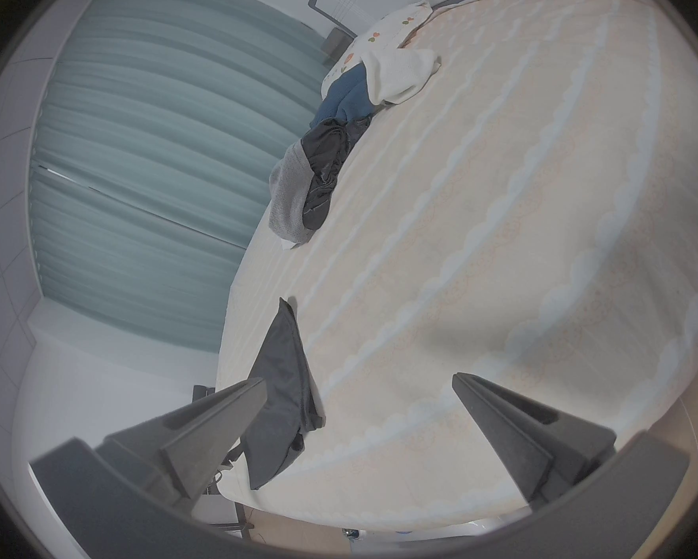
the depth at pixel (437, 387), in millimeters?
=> 131 millimeters.
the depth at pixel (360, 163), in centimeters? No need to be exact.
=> 34 centimeters.
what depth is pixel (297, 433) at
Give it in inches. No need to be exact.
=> 9 inches.
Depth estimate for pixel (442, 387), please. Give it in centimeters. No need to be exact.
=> 13 centimeters.
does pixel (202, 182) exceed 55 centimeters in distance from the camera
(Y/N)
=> Y.
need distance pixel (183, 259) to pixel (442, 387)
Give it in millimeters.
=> 2061 millimeters.
